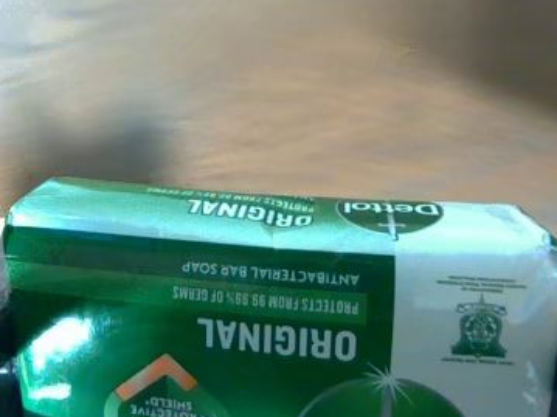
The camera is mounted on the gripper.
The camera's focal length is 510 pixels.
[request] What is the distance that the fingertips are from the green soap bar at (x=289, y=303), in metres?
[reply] About 0.026 m from the green soap bar at (x=289, y=303).
